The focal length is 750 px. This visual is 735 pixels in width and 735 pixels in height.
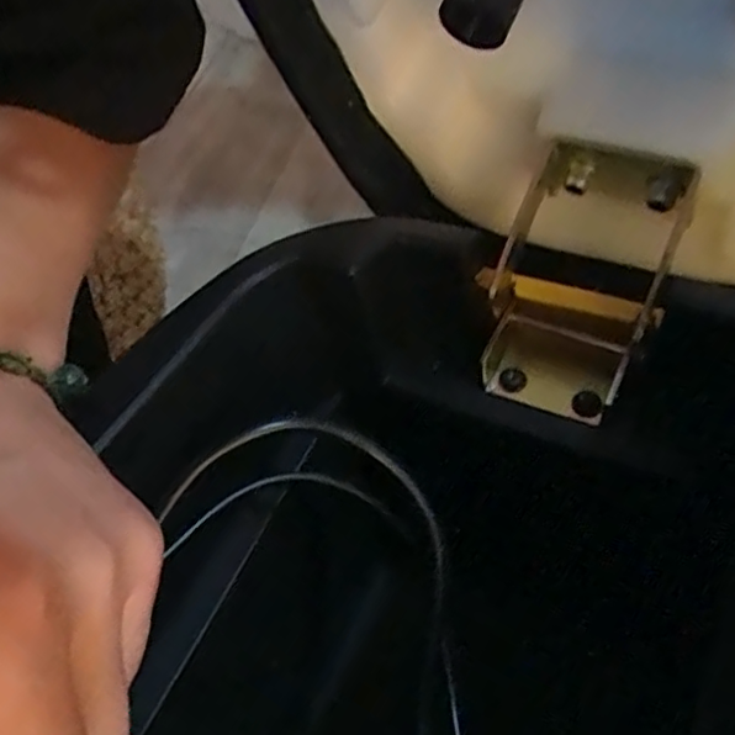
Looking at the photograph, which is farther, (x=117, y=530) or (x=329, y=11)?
(x=329, y=11)

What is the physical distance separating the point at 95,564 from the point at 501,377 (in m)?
0.184

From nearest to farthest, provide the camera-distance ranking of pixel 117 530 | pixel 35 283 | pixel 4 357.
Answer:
1. pixel 117 530
2. pixel 4 357
3. pixel 35 283

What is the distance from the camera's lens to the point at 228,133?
1.058 meters

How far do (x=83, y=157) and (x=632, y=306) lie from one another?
0.666 feet

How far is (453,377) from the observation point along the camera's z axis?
0.290 m

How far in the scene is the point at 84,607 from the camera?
0.502ft

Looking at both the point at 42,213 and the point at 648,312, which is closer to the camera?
the point at 42,213

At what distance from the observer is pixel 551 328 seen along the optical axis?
0.972 feet

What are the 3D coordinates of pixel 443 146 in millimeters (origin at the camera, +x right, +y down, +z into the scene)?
(31, -91, 310)

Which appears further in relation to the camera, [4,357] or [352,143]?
[352,143]

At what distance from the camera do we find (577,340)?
0.291 meters

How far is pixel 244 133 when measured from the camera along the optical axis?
1.044m

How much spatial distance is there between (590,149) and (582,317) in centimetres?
6.3

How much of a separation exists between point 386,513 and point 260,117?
34.53 inches

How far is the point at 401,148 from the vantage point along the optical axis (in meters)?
0.317

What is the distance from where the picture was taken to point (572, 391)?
11.34 inches

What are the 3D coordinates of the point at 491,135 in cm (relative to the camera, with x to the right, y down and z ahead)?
(4.9, -9.2, 29.6)

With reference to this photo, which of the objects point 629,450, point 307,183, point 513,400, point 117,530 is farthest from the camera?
point 307,183

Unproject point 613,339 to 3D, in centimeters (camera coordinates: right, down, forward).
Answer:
(9.3, -1.1, 28.4)

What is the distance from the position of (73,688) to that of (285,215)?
902mm

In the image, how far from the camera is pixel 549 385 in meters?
0.293

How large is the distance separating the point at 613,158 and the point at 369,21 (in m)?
0.101
